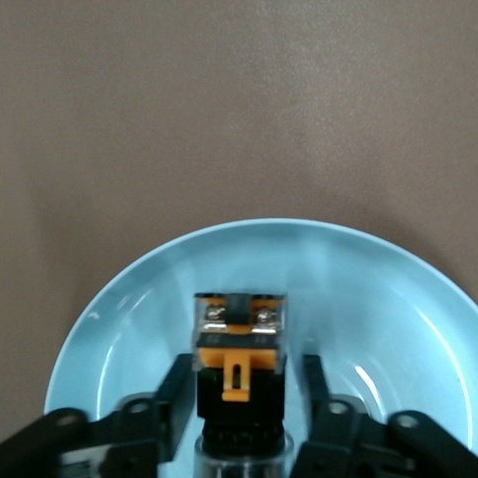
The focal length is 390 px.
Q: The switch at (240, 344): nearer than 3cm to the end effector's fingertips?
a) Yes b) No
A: b
